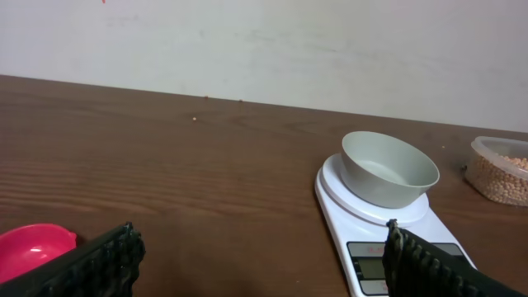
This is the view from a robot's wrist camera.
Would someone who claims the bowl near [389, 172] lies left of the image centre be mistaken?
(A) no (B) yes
B

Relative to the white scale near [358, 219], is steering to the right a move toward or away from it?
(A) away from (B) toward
B

